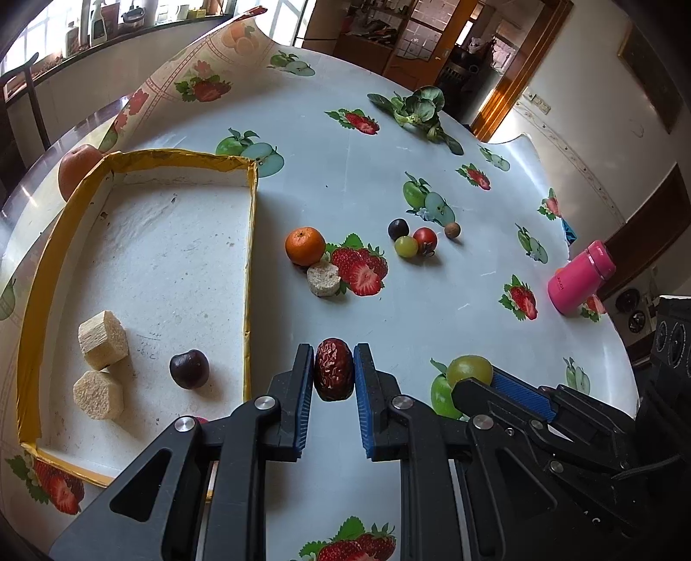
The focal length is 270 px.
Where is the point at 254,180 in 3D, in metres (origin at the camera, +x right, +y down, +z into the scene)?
(-0.073, -0.097, 0.230)

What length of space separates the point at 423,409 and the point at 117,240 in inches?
11.00

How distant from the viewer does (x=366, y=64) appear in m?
1.503

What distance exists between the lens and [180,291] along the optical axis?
0.639 ft

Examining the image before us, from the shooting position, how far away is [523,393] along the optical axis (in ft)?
0.373

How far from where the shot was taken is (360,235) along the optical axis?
286mm

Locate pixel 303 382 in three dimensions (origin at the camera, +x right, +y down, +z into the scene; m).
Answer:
(-0.011, 0.037, 0.094)

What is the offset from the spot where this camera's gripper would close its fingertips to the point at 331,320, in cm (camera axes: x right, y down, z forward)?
(-0.1, -0.3, 9.5)

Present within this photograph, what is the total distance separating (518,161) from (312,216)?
579 mm

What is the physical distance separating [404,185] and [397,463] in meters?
0.331

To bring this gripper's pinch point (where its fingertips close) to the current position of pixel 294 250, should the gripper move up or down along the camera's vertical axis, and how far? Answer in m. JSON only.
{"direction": "up", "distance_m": 0.063}

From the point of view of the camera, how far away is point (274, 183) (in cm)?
28.7

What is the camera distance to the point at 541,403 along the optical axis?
0.104 metres

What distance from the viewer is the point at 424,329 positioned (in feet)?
0.803

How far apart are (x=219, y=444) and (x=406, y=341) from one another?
0.642 ft

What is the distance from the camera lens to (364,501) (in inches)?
5.78

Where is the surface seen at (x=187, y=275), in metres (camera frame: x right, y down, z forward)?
(-0.123, -0.007, 0.203)

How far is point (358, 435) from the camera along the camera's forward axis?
177 mm

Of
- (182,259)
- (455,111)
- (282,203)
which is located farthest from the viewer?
(455,111)

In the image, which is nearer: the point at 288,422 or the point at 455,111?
the point at 288,422

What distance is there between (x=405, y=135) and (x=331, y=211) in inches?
9.87

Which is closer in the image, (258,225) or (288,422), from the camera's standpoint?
(288,422)

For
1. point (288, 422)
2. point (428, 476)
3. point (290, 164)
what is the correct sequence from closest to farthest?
point (428, 476)
point (288, 422)
point (290, 164)

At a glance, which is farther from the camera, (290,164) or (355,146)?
(355,146)

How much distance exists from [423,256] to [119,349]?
1.023 ft

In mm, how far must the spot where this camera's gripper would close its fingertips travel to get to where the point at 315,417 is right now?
81

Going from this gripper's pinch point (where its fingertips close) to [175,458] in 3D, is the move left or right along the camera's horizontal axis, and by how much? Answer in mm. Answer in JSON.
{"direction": "left", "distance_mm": 43}
